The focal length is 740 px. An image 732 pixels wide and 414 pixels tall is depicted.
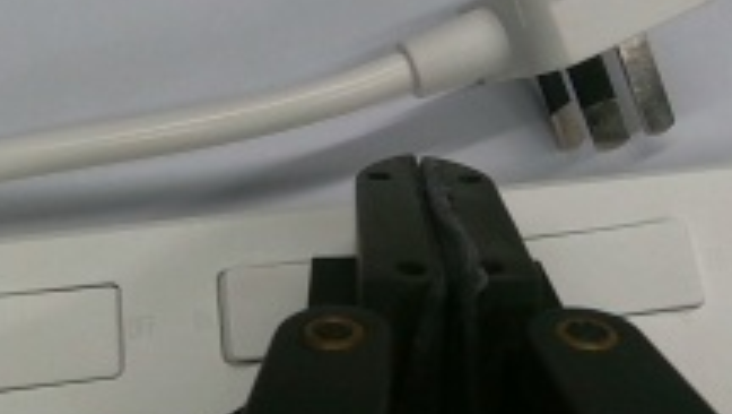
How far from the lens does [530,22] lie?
4.68 inches

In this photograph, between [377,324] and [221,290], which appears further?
[221,290]

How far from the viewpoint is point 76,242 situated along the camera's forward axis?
11.0cm

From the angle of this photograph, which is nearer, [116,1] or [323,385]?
[323,385]

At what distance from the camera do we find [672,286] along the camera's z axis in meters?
0.113

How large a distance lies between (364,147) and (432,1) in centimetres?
3.6

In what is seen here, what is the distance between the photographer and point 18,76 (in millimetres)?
145

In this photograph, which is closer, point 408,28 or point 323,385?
point 323,385

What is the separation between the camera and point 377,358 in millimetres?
69

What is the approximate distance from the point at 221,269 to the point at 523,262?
49mm

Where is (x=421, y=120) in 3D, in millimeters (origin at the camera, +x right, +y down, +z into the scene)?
(11, -17, 146)

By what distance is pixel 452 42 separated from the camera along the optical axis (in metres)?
0.125

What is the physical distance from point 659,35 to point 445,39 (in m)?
0.057

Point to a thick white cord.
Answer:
[69,144]

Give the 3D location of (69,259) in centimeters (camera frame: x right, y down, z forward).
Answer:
(-4.4, 0.8, 10.9)

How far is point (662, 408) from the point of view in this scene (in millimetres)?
63

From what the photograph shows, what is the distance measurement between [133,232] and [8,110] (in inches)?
2.02

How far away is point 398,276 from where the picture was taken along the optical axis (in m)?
0.079
